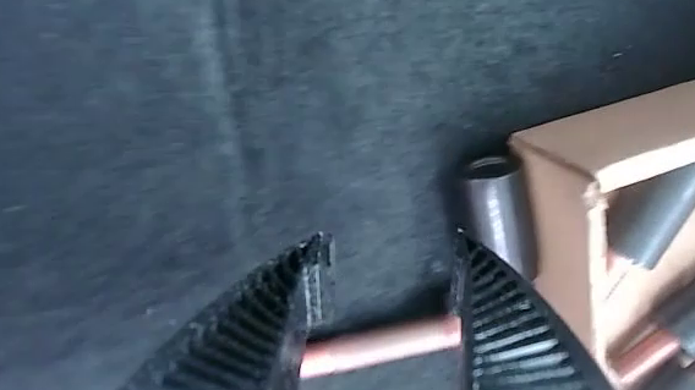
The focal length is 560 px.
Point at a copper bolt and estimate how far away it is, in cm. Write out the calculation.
Pixel: (383, 344)
Edges: (376, 329), (383, 361)
Size in pixels = √((383 - 376)² + (361 - 329)²) = 33 px
Actual size ≈ 1.0 cm
Depth = focal length · actual size / size in pixels = 560 · 1.0 / 33 = 17.0 cm
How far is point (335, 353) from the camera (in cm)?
18.0
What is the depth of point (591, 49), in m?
0.183
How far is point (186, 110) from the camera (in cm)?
15.2
